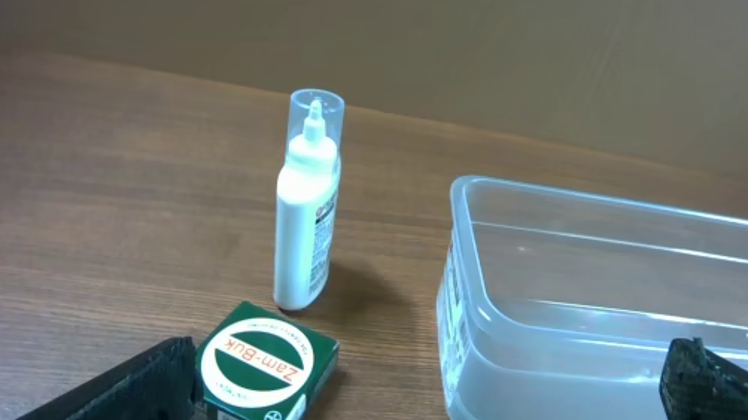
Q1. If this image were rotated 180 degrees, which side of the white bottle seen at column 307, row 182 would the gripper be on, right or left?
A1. left

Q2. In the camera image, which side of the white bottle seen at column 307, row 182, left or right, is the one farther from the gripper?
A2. left

